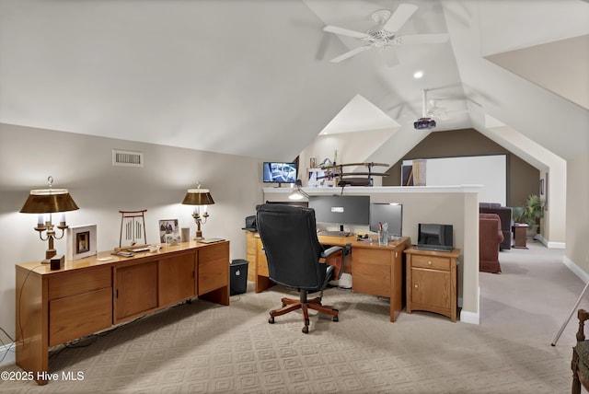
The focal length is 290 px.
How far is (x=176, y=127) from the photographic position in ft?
10.3

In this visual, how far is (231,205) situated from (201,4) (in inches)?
98.6

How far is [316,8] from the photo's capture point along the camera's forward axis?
2.70m

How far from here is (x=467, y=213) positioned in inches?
114

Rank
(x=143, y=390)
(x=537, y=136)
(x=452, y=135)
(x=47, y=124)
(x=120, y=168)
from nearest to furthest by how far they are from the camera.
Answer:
(x=143, y=390) < (x=47, y=124) < (x=120, y=168) < (x=537, y=136) < (x=452, y=135)

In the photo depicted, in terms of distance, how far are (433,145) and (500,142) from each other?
1.67m

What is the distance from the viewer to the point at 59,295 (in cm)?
206

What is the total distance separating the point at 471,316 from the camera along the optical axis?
9.30 ft

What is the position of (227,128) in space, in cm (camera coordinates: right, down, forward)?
(-82, -85, 363)

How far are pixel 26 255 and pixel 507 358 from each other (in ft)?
12.5

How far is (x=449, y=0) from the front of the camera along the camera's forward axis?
240 cm

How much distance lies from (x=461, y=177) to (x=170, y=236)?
7.98 metres

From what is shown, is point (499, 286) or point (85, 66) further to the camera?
point (499, 286)

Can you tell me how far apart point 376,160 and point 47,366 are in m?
6.78

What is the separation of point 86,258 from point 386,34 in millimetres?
3142

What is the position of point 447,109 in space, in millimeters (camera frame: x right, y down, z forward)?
(3162, -1813, 6066)

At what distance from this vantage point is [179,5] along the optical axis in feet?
7.03

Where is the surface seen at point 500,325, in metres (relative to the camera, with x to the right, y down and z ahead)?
(1.95, 1.22, 2.79)

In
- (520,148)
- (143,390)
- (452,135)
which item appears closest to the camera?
(143,390)

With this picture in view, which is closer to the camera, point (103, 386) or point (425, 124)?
point (103, 386)

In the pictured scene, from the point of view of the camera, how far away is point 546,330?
268 centimetres

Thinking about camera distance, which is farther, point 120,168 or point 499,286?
point 499,286

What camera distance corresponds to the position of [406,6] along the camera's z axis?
2.03 meters
